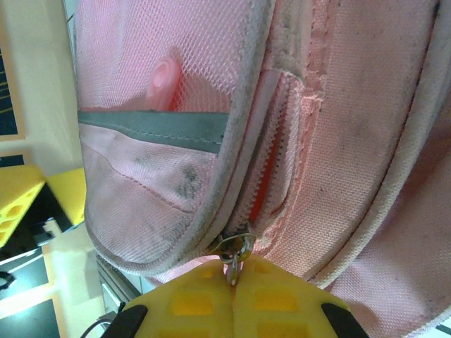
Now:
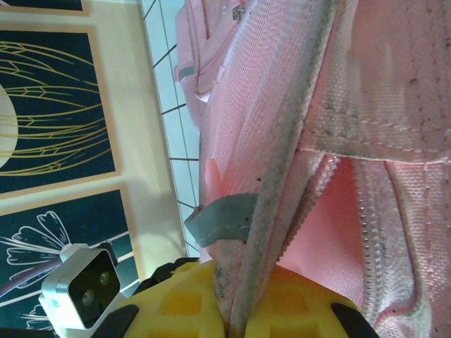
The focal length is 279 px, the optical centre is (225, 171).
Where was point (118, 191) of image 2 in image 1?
[20, 156]
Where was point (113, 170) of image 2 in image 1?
[15, 132]
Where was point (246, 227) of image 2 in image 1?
moved
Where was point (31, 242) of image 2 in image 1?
out of view
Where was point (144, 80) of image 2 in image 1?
[59, 36]
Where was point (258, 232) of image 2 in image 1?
moved
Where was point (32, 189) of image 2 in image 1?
out of view
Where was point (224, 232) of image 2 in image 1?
moved
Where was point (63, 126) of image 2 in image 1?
out of view
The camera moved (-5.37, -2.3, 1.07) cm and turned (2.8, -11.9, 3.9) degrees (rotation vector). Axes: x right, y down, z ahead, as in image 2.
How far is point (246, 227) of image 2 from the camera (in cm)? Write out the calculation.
Same point in image 1: it moved, so can't triangulate
Estimated depth ~ 6.9 cm
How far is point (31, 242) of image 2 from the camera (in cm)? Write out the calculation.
Same point in image 1: out of view, so can't triangulate
Estimated depth ~ 57.4 cm
